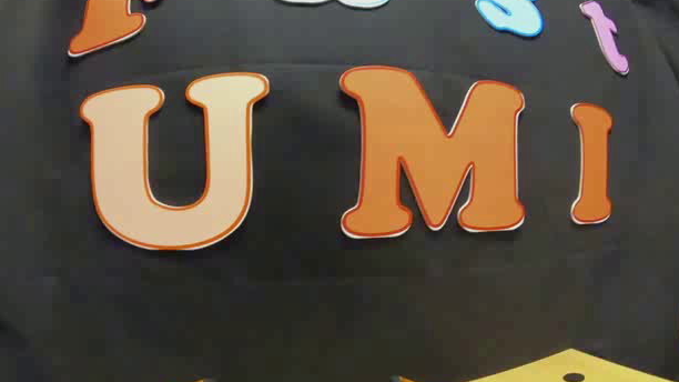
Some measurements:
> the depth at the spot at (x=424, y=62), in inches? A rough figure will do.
23 in.
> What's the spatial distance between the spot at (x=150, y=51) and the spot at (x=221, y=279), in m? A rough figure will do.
0.45 m.
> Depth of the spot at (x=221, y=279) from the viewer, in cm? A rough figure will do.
52 cm.
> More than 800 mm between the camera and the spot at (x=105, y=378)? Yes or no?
No.
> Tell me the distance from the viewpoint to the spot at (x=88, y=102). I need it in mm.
481 mm.
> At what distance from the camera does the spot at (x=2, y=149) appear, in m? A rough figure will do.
0.43 m.
